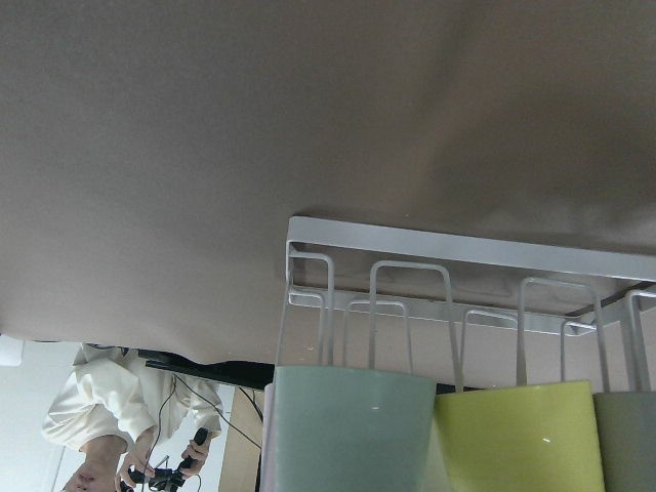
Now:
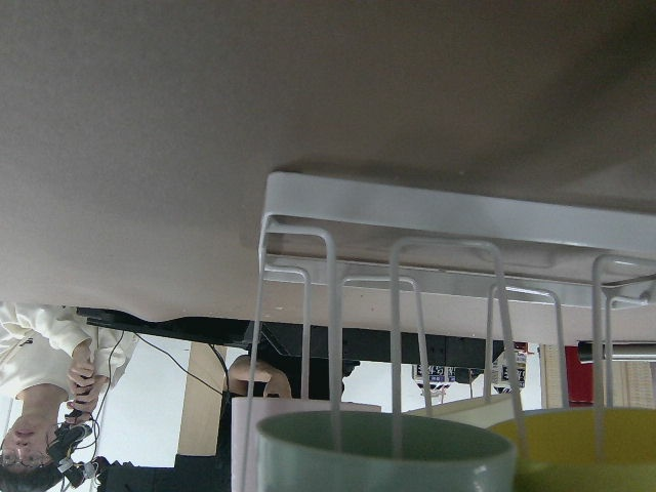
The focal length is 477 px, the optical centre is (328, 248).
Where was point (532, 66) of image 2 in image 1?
[418, 153]
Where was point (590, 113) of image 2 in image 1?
[463, 176]
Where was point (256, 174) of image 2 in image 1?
[284, 217]
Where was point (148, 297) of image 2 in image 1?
[201, 335]
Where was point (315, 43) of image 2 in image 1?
[307, 144]
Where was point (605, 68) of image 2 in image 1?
[455, 153]
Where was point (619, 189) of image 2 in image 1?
[514, 225]
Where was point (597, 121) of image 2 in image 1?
[470, 181]
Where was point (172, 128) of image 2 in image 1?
[235, 188]
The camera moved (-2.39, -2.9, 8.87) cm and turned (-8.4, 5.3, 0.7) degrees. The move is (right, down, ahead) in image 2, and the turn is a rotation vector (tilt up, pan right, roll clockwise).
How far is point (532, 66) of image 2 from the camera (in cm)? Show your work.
Same point in image 1: (418, 153)
Lens distortion: small
Without the rotation = (418, 153) rotated by (8.4, -5.3, -0.7) degrees = (374, 78)
Parallax in x = 374 - 532 = -158 px
Pixels from centre = 374 - 328 = 46 px
Depth = (focal length * move right - pixels from centre * move ahead) / parallax = (477 * (-2.39) - 46 * 8.87) / (-158) = (-1140.03 - 408.02) / (-158) = -1548.05 / (-158) = 9.8 cm
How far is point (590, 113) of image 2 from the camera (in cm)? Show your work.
Same point in image 1: (463, 176)
Lens distortion: small
Without the rotation = (463, 176) rotated by (8.4, -5.3, -0.7) degrees = (419, 103)
Parallax in x = 419 - 590 = -171 px
Pixels from centre = 419 - 328 = 91 px
Depth = (focal length * move right - pixels from centre * move ahead) / parallax = (477 * (-2.39) - 91 * 8.87) / (-171) = (-1140.03 - 807.17) / (-171) = -1947.2 / (-171) = 11.4 cm
